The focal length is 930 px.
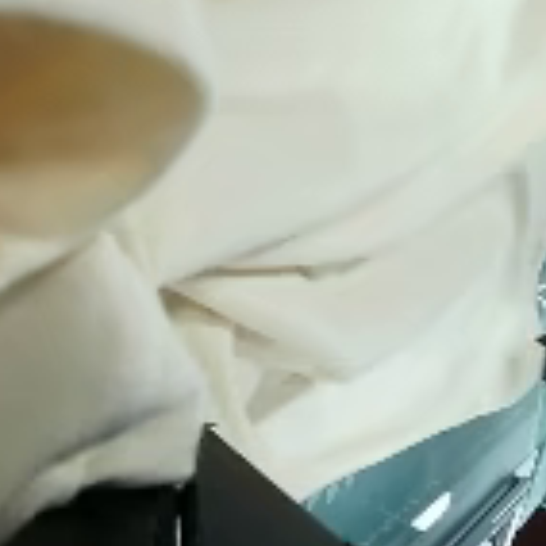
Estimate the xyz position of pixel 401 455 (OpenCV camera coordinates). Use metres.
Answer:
(0.069, 0.098, 0.499)

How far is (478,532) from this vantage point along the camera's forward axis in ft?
2.374

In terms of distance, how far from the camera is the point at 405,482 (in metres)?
0.524

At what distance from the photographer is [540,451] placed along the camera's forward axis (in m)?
0.841

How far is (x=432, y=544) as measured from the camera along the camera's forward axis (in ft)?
2.037

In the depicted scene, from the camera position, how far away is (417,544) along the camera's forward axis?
0.589 meters

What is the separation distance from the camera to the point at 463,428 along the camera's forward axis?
58.8 cm

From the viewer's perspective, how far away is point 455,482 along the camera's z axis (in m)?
0.618

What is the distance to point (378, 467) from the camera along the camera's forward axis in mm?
474

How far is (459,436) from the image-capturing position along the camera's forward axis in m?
0.585
